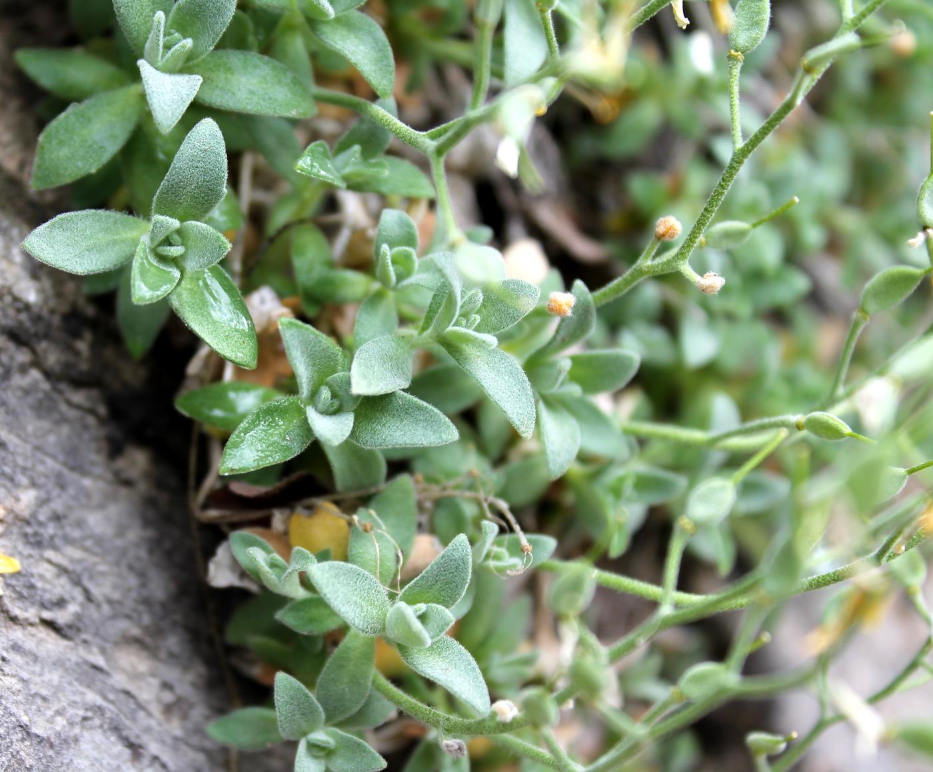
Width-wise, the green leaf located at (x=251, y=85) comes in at 5 millimetres.
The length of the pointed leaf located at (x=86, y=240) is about 10 millimetres.
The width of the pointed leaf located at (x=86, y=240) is 5 millimetres.
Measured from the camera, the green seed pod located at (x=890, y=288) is 120 millimetres away.
